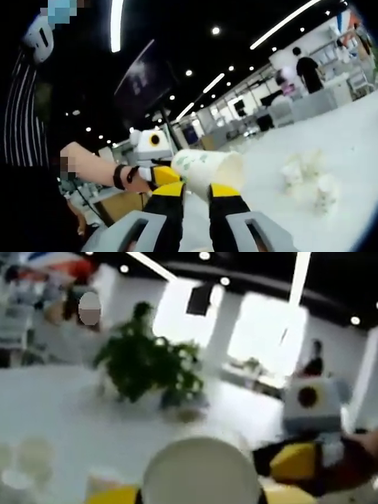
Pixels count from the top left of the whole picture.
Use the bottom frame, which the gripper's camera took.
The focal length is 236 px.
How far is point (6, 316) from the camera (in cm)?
198.9
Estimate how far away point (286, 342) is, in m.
5.252
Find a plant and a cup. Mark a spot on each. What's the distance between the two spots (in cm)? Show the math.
Plant: pixel (142, 364), depth ≈ 70.9 cm
Cup: pixel (201, 490), depth ≈ 9.7 cm
Gap across the image ≈ 19.5 cm
Depth gap = 70.9 - 9.7 = 61.2 cm
Distance = √(gap across the image² + depth gap²) = √(19.5² + 61.2²) = 64.2 cm
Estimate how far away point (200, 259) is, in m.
4.758
